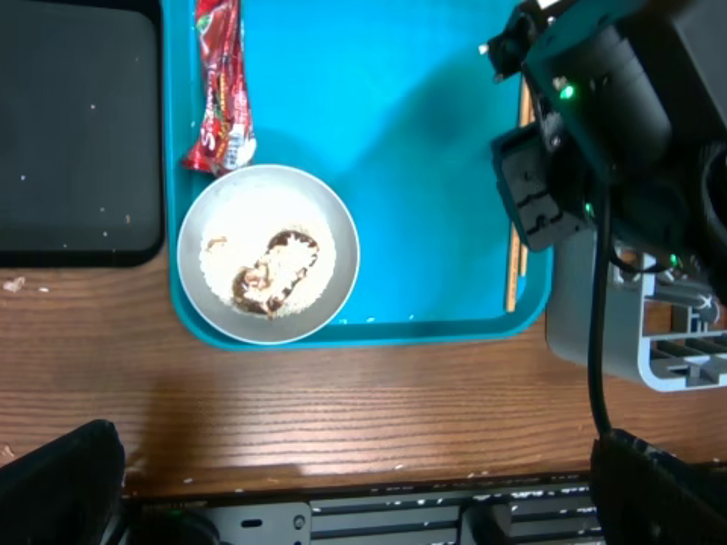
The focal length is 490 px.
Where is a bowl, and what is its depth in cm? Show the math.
Pixel: (268, 180)
Edges: (177, 255), (359, 255)
Apparent span = 359 − 177 = 182 px
Physical span ≈ 12.4 cm
Depth = focal length × physical span ÷ apparent span = 490 × 12.4 ÷ 182 = 33.4 cm
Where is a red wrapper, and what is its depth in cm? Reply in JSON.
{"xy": [224, 149], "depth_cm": 31.9}
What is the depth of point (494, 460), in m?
0.433
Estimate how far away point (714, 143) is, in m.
0.151
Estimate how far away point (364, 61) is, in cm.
37.4
